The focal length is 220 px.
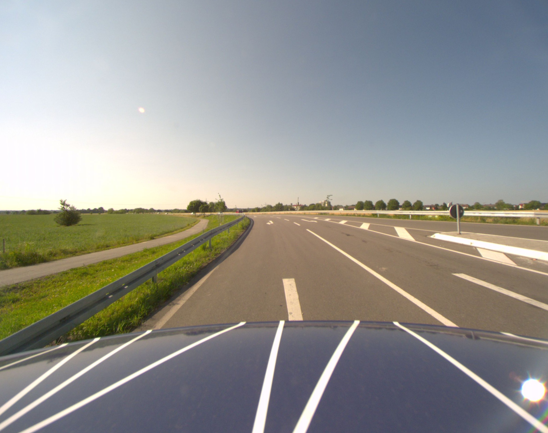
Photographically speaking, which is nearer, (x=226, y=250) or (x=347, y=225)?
(x=226, y=250)

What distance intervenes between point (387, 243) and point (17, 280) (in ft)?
46.0

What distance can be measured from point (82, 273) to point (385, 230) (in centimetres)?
1475

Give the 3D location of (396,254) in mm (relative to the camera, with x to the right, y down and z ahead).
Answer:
(3933, 1213, 6928)

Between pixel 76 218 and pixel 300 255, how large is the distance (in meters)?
70.3

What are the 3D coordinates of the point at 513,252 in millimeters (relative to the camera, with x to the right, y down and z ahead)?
(6871, 1033, 6090)

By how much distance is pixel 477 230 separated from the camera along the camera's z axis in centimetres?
1118

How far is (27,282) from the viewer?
26.2 ft

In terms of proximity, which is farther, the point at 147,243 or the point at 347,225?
the point at 147,243

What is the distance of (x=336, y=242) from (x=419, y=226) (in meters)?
8.12

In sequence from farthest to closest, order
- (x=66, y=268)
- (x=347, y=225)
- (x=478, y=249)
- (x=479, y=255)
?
(x=347, y=225)
(x=66, y=268)
(x=478, y=249)
(x=479, y=255)

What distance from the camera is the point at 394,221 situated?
18680 mm

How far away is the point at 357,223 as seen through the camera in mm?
17651

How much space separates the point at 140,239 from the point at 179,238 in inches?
138

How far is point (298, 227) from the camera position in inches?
640

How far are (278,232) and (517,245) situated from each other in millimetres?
10506

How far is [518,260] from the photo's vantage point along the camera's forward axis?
575cm

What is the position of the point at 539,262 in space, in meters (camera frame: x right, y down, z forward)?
(6.72, 1.16, 5.35)

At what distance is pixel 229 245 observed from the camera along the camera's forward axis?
32.4 ft

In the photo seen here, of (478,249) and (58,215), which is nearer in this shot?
(478,249)

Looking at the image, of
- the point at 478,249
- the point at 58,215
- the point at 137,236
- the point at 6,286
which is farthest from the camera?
the point at 58,215

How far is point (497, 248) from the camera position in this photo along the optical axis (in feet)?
21.8

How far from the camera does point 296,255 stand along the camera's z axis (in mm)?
7610
